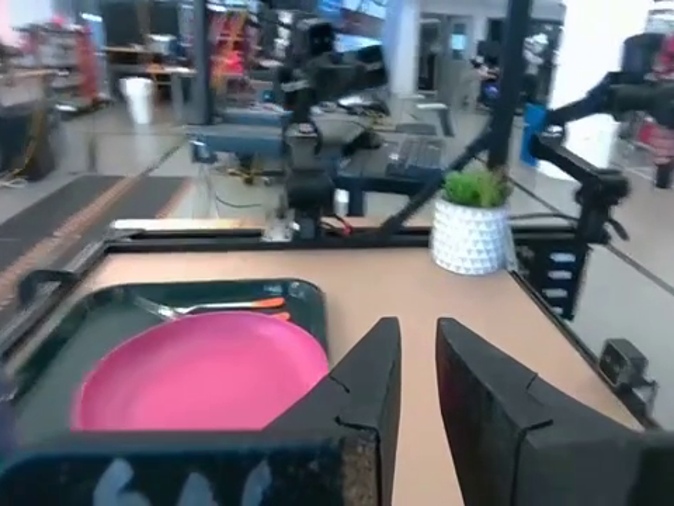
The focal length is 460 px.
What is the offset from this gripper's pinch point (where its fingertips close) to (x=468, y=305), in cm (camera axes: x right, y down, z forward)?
(19.5, 6.6, 61.8)

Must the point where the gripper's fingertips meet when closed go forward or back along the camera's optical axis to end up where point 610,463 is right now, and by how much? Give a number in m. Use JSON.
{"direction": "back", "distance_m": 0.069}

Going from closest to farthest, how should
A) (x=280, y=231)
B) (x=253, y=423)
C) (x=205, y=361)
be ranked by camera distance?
(x=253, y=423)
(x=205, y=361)
(x=280, y=231)

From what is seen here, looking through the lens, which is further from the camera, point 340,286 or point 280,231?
point 280,231

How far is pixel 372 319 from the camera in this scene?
692 millimetres

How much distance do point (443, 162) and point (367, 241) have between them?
468 millimetres

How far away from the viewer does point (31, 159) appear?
4.53 m

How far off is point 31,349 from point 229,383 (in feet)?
0.92

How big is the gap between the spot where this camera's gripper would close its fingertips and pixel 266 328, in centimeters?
52.1

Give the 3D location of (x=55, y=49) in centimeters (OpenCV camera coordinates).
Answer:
(-279.9, -202.8, 479.5)

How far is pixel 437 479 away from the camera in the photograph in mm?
425

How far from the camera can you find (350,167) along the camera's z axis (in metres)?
1.20

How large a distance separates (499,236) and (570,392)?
317 millimetres

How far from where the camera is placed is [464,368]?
80 millimetres

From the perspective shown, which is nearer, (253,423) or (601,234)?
(253,423)

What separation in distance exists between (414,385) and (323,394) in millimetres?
511

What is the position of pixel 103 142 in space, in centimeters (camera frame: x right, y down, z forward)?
(-256.8, -121.7, 525.6)

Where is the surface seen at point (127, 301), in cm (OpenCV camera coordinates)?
(-32.6, 7.6, 73.9)

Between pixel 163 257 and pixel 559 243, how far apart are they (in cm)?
75.3

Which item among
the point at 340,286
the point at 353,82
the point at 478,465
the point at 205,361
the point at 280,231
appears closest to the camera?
the point at 478,465

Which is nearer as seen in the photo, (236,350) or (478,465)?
(478,465)

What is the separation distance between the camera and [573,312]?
0.85m

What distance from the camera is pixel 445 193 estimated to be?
0.82 metres

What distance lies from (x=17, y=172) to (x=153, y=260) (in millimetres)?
4573

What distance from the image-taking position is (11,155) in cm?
451.1

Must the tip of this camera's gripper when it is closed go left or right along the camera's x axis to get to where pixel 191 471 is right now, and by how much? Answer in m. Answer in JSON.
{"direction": "left", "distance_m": 0.031}

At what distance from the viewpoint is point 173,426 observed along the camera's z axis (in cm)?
48.6
